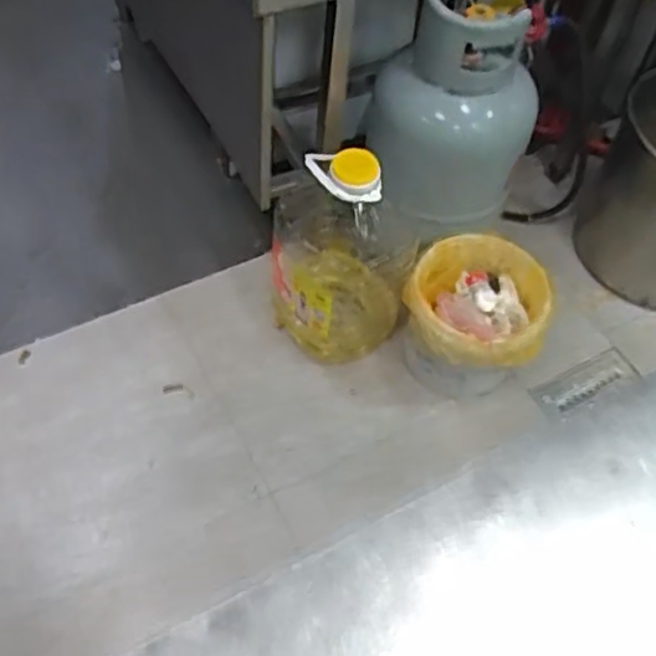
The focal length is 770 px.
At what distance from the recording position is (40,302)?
191.4 cm

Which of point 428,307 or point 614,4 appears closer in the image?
point 428,307

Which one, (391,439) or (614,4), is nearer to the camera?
(391,439)

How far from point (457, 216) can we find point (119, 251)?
0.882 metres

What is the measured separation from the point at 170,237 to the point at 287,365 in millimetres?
544

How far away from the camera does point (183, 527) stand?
1.498m

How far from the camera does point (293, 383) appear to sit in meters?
1.670

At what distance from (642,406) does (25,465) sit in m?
1.167

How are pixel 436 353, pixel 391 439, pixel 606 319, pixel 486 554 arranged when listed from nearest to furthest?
pixel 486 554
pixel 436 353
pixel 391 439
pixel 606 319

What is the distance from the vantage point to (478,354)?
1.484 metres

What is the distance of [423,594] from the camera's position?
1.945ft

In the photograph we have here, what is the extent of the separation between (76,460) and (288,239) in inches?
24.55

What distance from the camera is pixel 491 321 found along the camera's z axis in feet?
4.965

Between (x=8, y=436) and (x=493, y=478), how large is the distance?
3.775ft

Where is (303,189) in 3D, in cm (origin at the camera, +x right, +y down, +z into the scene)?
(-5.1, -28.9, 158.9)

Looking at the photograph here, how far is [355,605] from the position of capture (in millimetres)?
584

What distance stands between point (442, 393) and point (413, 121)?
23.28 inches

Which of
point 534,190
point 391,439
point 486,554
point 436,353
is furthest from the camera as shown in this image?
point 534,190

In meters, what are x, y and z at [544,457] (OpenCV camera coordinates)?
(0.183, 0.110, 0.659)

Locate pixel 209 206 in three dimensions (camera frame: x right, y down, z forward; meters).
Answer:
(-0.313, -0.319, 2.001)

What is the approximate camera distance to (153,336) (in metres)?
1.702

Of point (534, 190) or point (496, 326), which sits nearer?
point (496, 326)

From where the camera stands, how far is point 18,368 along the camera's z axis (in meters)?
1.651
